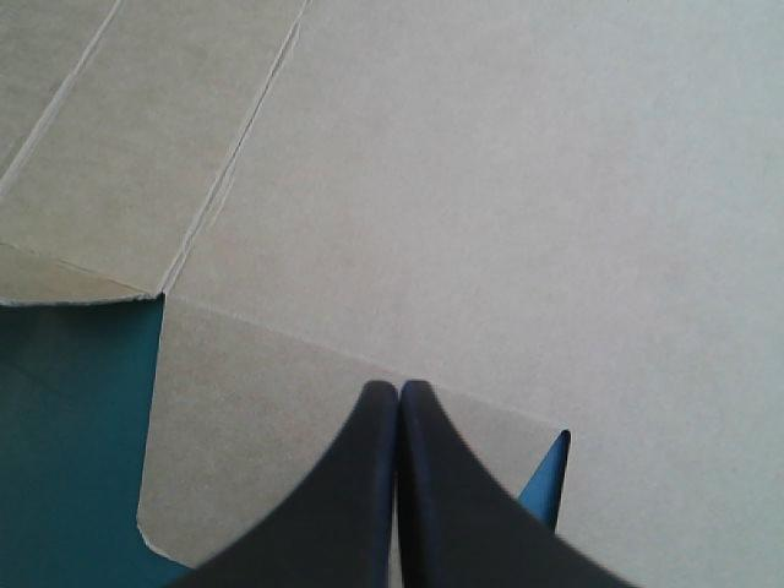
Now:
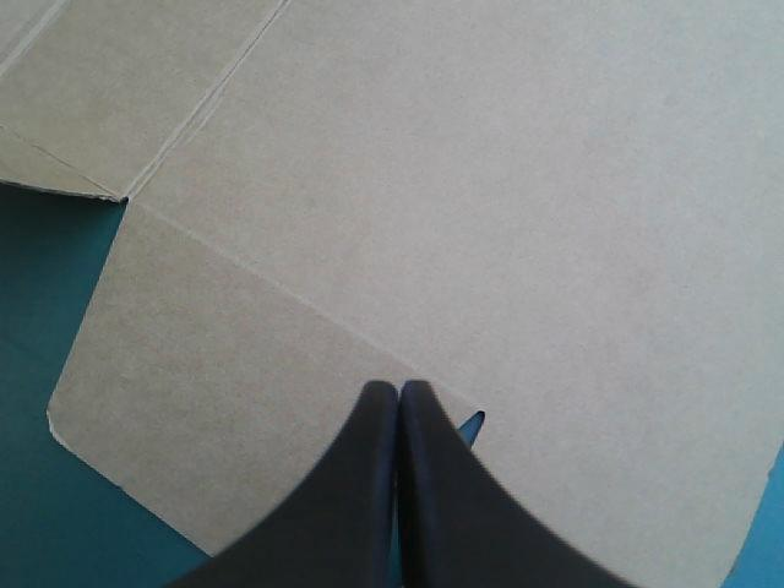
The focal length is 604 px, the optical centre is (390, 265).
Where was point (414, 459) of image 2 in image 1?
on the gripper
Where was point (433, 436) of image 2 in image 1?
on the gripper
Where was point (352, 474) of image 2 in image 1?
on the gripper
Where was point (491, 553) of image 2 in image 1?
on the gripper
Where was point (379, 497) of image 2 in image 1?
on the gripper
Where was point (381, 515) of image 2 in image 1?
on the gripper
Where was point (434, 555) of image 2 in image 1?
on the gripper
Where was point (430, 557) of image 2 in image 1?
on the gripper
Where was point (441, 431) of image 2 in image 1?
on the gripper
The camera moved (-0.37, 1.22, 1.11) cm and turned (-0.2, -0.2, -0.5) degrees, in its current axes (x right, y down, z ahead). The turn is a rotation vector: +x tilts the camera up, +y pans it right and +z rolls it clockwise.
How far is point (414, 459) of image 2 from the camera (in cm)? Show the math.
Same point in image 1: it moves with the camera, so can't triangulate
Depth ≈ 8.9 cm
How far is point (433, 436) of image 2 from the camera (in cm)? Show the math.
Same point in image 1: it moves with the camera, so can't triangulate
Depth ≈ 9.5 cm
